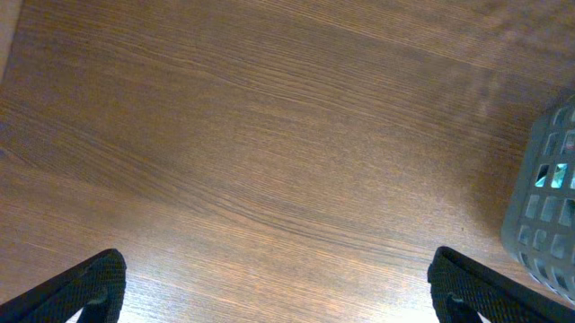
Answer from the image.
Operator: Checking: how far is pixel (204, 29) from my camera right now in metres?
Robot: 0.372m
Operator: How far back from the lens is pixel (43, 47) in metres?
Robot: 0.376m
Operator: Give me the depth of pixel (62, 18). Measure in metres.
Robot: 0.376m
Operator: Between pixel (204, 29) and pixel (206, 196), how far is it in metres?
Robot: 0.215m
